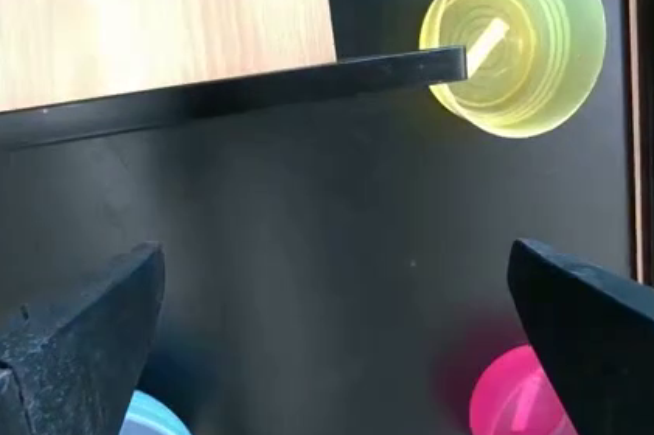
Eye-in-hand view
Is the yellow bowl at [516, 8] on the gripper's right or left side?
Right.
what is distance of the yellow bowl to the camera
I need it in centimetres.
34.2 cm.
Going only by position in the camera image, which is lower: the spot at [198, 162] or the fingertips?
The fingertips.
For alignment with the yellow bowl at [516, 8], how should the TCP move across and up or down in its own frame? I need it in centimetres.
Right: 13.4 cm / up: 4.8 cm.
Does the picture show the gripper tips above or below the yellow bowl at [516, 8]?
Below.
